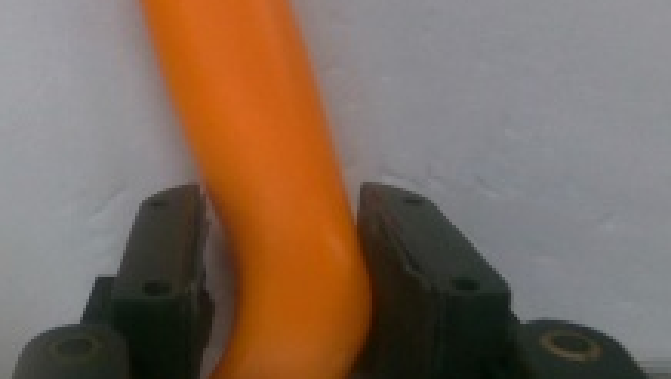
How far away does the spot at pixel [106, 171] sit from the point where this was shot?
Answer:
It's 11.1 cm away.
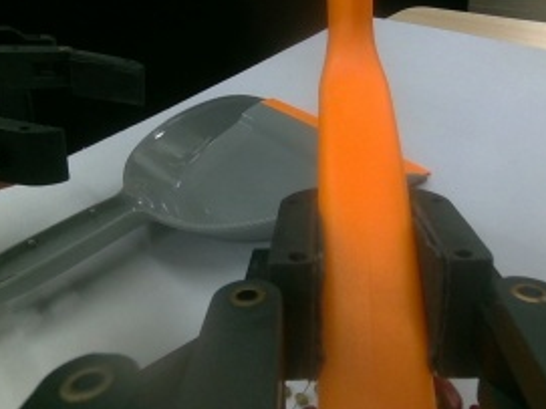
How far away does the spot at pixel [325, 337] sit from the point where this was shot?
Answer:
It's 8.0 cm away.
